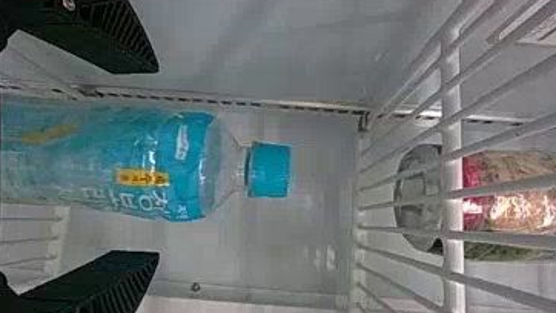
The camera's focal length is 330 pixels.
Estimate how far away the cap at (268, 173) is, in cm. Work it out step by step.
Actual size ≈ 2.8 cm
Edge pixels: (268, 144), (268, 195)
Size in pixels = 195 − 144 = 51 px
Distance from the camera = focal length × actual size ÷ size in pixels = 330 × 2.8 ÷ 51 = 18.1 cm
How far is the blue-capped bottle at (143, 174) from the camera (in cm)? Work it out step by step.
Actual size ≈ 5.6 cm
Edge pixels: (140, 216), (148, 109)
Size in pixels = √((148 − 140)² + (216 − 109)²) = 107 px
Distance from the camera = focal length × actual size ÷ size in pixels = 330 × 5.6 ÷ 107 = 17.3 cm
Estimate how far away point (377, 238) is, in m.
0.341
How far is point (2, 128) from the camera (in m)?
0.165
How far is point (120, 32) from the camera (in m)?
0.143
